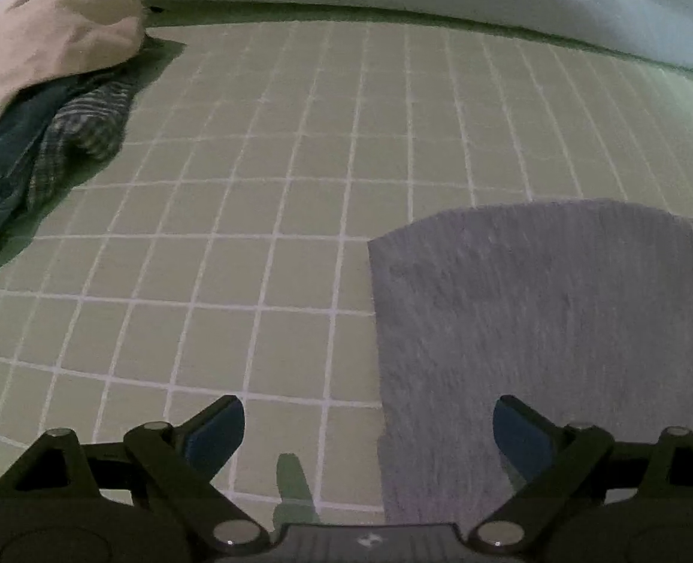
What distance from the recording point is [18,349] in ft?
0.685

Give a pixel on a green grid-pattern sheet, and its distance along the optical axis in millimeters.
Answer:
(262, 196), 263 millimeters

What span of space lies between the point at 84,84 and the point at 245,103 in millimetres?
141

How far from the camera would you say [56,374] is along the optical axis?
0.656ft

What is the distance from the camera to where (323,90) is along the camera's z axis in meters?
0.327

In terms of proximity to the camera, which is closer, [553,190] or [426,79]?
[553,190]

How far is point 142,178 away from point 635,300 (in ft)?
1.028

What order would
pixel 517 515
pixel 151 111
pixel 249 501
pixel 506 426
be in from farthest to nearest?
pixel 151 111 > pixel 249 501 > pixel 506 426 > pixel 517 515

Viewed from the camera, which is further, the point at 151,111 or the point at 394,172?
the point at 151,111

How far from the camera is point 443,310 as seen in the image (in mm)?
193

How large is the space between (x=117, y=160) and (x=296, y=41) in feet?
0.676

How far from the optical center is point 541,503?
0.063 meters

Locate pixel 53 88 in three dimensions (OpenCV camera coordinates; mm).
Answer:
(-225, -148, 260)

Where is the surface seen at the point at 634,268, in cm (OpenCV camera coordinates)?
(15.0, -0.8, 19.6)

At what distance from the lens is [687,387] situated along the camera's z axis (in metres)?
0.175

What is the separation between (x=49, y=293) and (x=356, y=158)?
21.4cm

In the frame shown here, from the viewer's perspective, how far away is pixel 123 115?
0.317m

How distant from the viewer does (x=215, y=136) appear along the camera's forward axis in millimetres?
300
